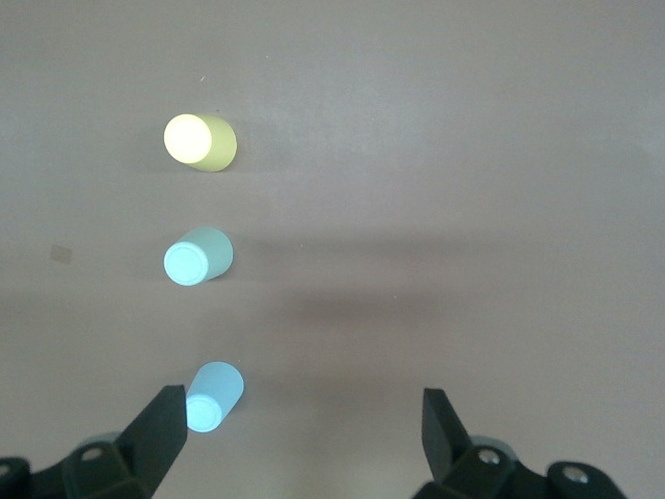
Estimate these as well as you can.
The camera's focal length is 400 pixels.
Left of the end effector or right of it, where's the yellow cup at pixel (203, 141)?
Pretty sure it's left.

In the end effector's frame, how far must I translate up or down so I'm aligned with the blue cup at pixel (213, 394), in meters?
The gripper should go 0.173 m down.

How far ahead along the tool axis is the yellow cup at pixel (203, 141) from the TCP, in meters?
It's 0.329 m.

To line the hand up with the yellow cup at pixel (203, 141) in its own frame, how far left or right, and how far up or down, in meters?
Shift 0.142 m left and 0.151 m up.

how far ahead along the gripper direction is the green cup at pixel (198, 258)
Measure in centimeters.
Approx. 32.3 cm.

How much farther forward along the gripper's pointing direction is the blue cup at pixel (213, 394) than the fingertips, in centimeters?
That'd be 35.3 cm.

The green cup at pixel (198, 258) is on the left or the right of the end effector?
Easy: left.

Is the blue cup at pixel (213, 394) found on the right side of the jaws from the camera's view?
No.

